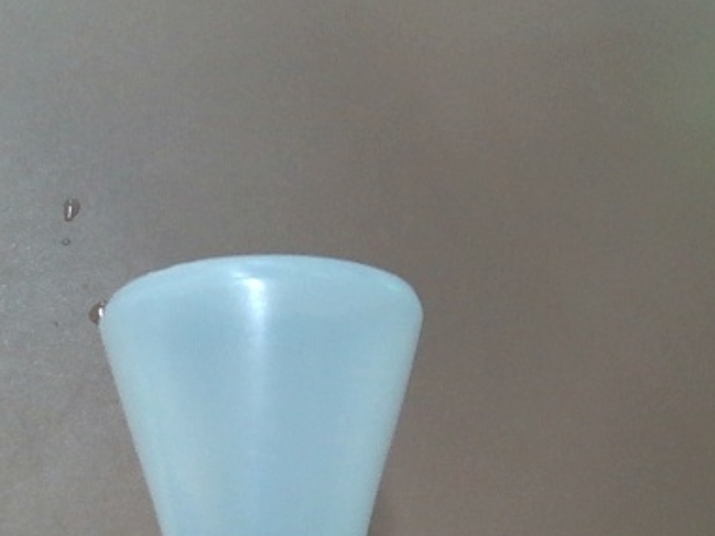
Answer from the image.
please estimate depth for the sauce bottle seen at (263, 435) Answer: 12.4 cm.
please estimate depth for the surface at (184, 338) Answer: 12.9 cm.
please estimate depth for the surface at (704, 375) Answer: 38.0 cm.
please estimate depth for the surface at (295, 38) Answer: 40.3 cm.
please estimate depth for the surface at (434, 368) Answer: 34.7 cm.
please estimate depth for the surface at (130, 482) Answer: 29.6 cm.
